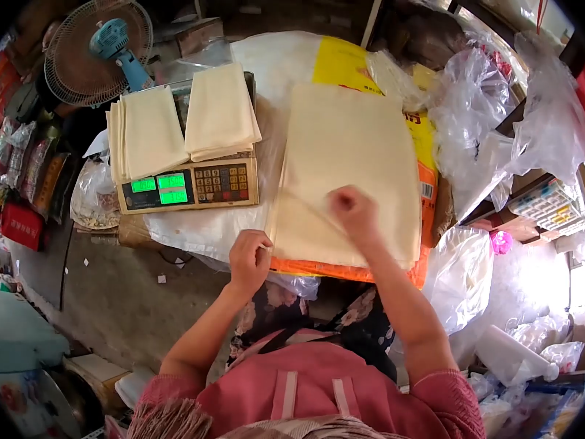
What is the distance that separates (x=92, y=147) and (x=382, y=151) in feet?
3.08

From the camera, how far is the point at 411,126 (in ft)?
1.91

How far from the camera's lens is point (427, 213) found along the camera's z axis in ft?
1.68

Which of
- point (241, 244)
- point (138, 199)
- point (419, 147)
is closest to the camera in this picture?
point (241, 244)

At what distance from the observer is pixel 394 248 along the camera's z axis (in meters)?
0.46

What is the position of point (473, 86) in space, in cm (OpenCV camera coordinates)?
(57.7, -42.7, 44.5)

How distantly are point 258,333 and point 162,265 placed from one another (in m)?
0.69

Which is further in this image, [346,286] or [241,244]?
[346,286]

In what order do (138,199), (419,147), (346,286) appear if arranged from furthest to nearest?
(346,286)
(419,147)
(138,199)

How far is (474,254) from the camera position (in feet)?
2.51

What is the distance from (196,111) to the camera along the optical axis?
376 mm

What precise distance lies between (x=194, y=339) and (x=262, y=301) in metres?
0.23

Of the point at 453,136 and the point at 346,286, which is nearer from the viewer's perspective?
the point at 453,136

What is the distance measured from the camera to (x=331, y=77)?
0.61 meters

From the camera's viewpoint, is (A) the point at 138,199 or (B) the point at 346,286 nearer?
(A) the point at 138,199

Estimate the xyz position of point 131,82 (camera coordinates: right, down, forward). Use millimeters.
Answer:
(-513, -441, 483)

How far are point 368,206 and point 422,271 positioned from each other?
35.0cm

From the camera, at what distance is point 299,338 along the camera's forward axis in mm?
435

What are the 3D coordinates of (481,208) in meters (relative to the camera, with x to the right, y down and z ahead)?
(0.938, -0.060, 0.825)

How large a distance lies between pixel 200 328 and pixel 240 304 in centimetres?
8.2

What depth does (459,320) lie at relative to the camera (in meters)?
0.47

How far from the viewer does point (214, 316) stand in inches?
13.20

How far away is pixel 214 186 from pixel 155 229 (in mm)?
175
